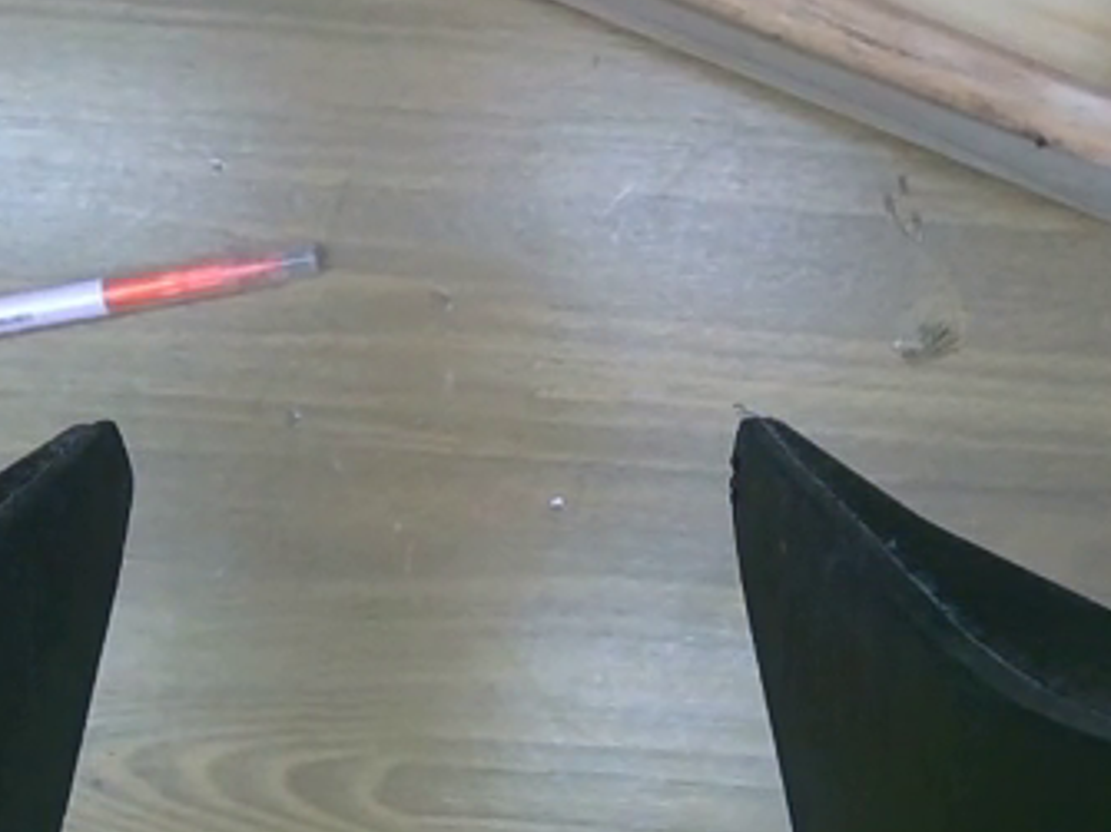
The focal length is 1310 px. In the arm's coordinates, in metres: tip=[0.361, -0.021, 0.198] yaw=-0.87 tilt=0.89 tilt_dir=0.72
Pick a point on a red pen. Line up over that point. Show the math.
Red pen: pixel (21, 309)
Where the gripper would land: (472, 368)
Offset right in the image ≈ -0.114 m
Offset up in the image ≈ 0.017 m
Image right, in the arm's axes = (cos(yaw), sin(yaw)) = (cos(-0.87), sin(-0.87)) = (0.645, -0.764)
Image up, in the arm's axes = (-sin(yaw), cos(yaw)) = (0.764, 0.645)
Move = offset right * image right + offset up * image up = -0.114 * (0.645, -0.764) + 0.017 * (0.764, 0.645) = (-0.061, 0.098) m
Goal = tip + move = (0.361, -0.021) + (-0.061, 0.098) = (0.300, 0.077) m
Length of the move = sqrt((-0.061)^2 + 0.098^2) = 0.115 m
Lined up before moving (within 0.02 m)? 0.115 >= 0.02, so no
